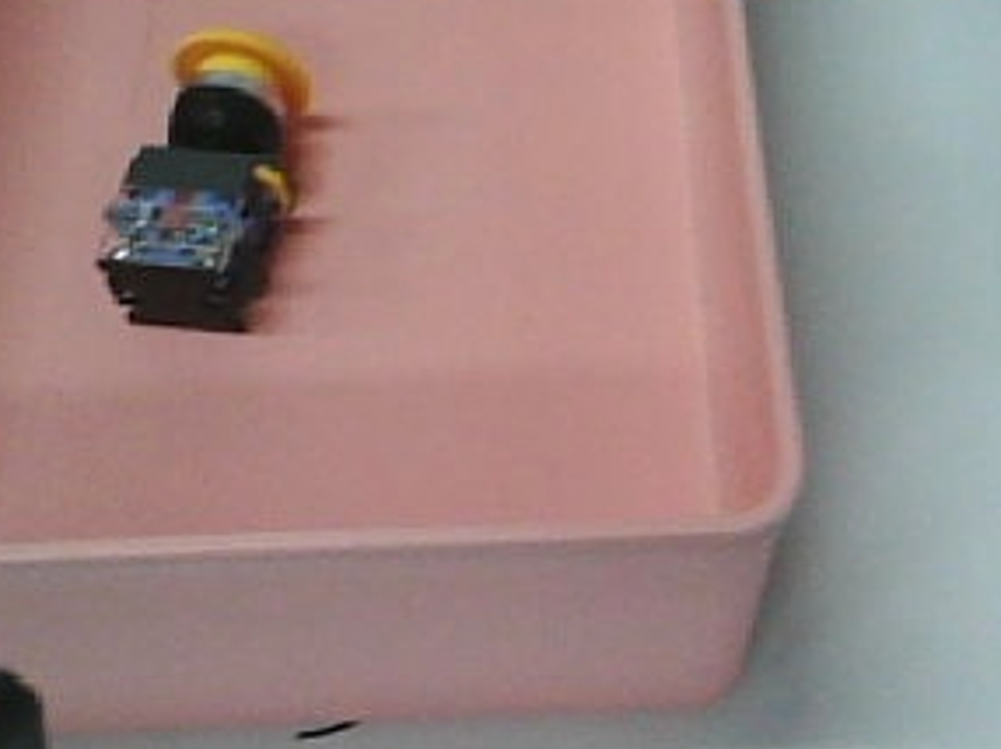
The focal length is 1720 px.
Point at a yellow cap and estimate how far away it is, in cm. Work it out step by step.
Position in the image: (211, 50)
Edges: (179, 48), (311, 82)
Apparent size = sqrt((311 - 179)^2 + (82 - 48)^2) = 136 px
Actual size: about 3.6 cm
Depth = focal length * actual size / apparent size = 1720 * 3.6 / 136 = 45.5 cm
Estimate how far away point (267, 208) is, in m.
0.455
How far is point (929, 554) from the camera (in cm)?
40.5
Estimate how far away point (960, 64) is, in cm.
49.5
